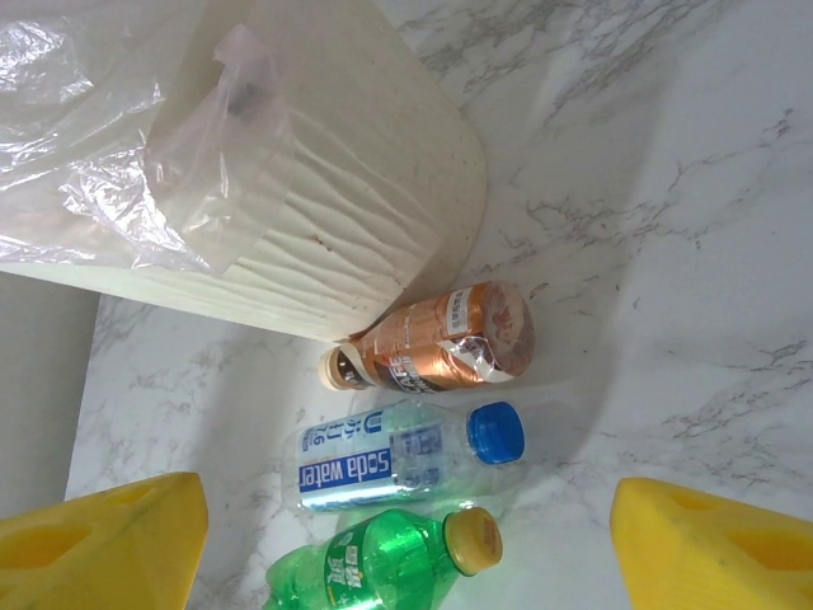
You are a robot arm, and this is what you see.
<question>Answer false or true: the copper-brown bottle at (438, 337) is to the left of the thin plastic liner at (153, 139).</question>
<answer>False.</answer>
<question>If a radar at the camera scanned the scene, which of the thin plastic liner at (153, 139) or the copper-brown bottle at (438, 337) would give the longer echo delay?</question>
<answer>The copper-brown bottle.</answer>
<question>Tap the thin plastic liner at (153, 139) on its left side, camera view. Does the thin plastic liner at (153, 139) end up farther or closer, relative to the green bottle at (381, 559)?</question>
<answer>Closer.</answer>
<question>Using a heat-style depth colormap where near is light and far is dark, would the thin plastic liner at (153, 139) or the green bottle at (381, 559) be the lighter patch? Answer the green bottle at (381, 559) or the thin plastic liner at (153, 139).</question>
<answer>The thin plastic liner.</answer>
